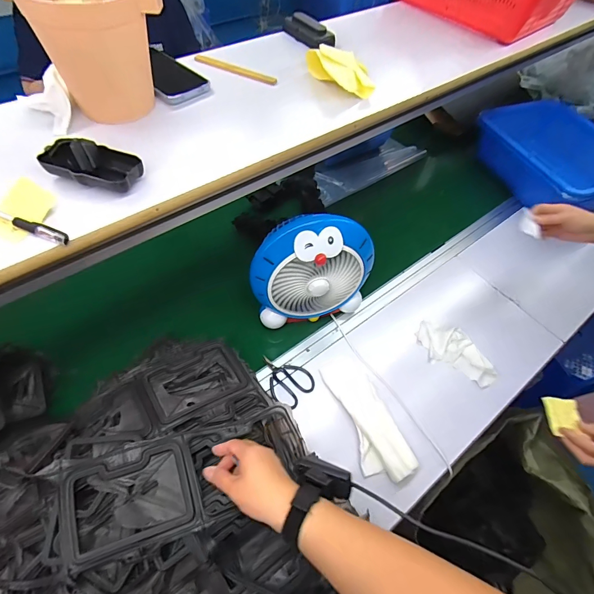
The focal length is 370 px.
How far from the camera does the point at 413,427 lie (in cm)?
65.5

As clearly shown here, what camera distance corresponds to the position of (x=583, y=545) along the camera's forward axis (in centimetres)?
76.7

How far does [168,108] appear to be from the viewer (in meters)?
0.53

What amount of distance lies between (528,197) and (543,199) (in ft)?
0.16

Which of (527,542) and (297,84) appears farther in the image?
(527,542)

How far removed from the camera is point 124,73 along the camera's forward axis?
480 millimetres

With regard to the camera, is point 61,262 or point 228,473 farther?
point 228,473

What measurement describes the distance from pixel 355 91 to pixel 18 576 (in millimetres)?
797

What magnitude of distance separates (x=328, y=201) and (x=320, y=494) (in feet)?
2.42

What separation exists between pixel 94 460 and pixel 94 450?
0.093 ft

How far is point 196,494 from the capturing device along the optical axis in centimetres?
50.0

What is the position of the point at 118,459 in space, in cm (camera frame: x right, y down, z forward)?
(-24.4, 22.2, 50.2)

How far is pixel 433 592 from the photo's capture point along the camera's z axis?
12.22 inches

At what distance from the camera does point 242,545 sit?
49.8cm

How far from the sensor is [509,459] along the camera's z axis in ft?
3.37

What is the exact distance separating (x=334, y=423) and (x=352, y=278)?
0.879ft

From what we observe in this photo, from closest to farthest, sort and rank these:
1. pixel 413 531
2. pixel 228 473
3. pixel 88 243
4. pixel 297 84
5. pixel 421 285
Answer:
1. pixel 88 243
2. pixel 228 473
3. pixel 297 84
4. pixel 413 531
5. pixel 421 285

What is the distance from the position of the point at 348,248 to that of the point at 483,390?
1.256 feet

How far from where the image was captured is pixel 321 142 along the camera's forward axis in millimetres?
524

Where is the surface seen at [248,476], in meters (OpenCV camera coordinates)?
(-0.057, 0.212, 0.434)

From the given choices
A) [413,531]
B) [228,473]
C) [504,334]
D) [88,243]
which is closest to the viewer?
[88,243]

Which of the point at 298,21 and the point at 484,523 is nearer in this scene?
the point at 298,21

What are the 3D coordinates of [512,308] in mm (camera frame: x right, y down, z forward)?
(491, 26, 838)
